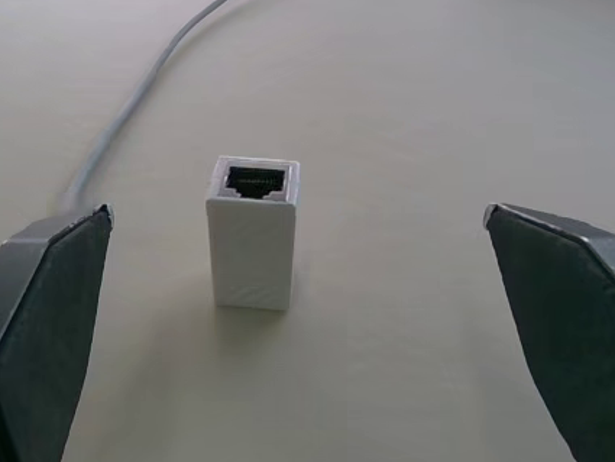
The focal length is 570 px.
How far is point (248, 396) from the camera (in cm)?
11.9
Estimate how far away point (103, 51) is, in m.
0.242
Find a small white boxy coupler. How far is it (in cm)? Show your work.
Pixel: (255, 229)
Endpoints: (244, 307), (255, 158)
Apparent span = √((255 - 244)² + (307 - 158)²) = 149 px
Physical span ≈ 3.6 cm
Depth = focal length · physical span / apparent span = 570 · 3.6 / 149 = 13.8 cm
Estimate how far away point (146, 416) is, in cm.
11.4
